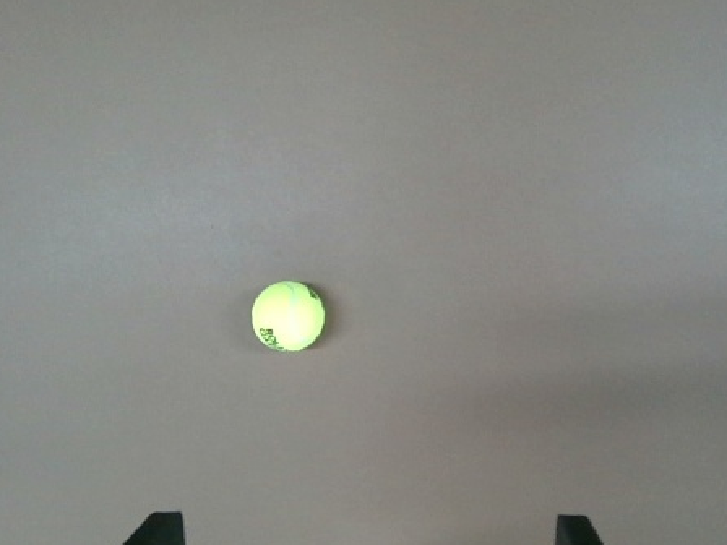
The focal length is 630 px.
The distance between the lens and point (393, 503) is 0.648 metres.
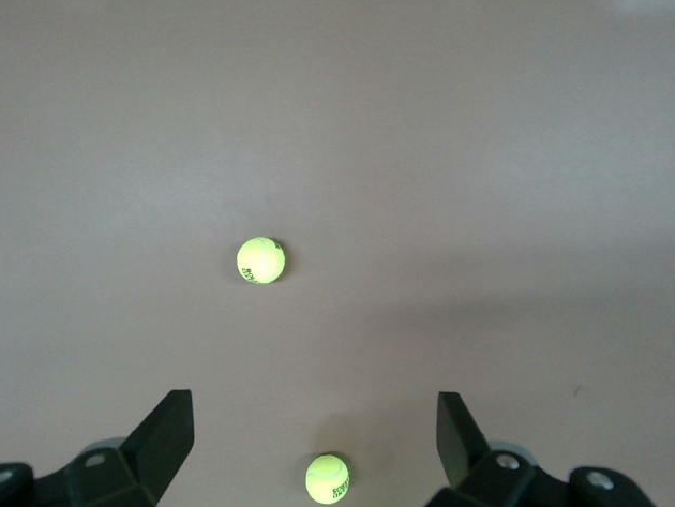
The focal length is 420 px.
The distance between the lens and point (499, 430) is 0.670 metres.
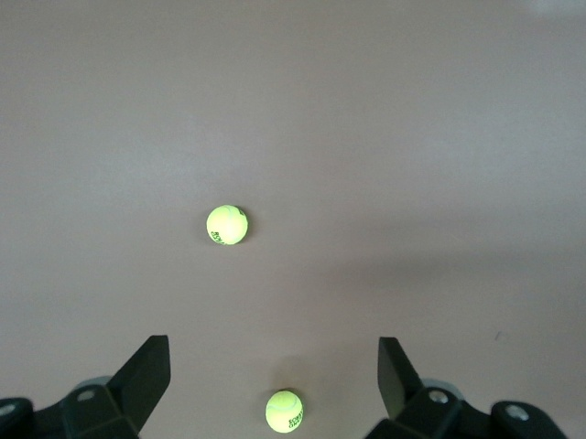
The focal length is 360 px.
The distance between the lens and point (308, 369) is 0.672 metres.
